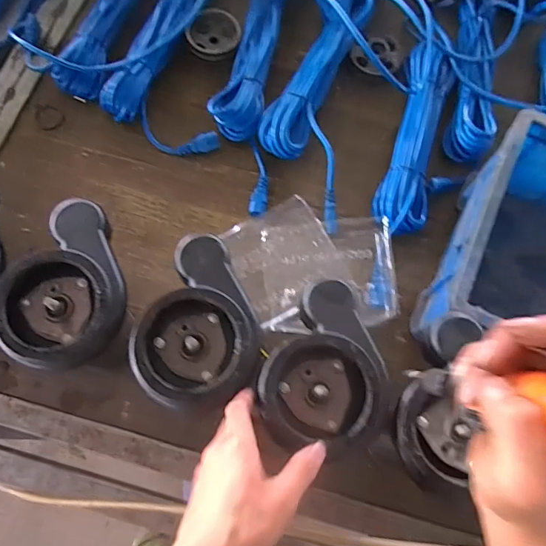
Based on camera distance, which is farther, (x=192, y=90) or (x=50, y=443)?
(x=50, y=443)

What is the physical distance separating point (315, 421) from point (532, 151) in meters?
0.480

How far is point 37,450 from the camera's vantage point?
1.228m

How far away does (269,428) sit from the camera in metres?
0.406

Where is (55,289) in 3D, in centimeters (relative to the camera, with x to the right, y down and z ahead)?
(-22.3, 1.7, 44.2)

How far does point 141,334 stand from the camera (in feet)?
1.335

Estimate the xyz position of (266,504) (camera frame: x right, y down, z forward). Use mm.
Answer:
(-5, 162, 300)

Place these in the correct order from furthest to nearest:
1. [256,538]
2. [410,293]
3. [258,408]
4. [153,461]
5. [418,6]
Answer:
[418,6], [410,293], [153,461], [258,408], [256,538]

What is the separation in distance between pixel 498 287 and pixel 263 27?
0.559 m

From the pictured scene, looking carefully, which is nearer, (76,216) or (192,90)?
(76,216)

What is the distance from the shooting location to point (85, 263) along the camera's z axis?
428 millimetres

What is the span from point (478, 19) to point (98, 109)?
25.76 inches

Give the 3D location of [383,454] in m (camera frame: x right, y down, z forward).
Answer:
(0.141, 0.233, 0.561)

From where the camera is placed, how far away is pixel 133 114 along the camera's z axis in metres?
0.684

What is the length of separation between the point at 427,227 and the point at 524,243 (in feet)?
0.521

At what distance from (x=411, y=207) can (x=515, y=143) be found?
5.76 inches

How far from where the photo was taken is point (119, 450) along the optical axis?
0.540 metres

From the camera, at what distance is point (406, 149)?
0.684 metres

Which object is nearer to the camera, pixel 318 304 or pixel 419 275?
pixel 318 304

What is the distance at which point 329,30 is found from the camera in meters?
0.740

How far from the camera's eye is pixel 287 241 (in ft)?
2.039

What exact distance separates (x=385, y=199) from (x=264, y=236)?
7.27 inches

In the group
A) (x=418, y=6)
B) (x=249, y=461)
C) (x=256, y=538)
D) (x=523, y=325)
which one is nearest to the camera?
(x=523, y=325)
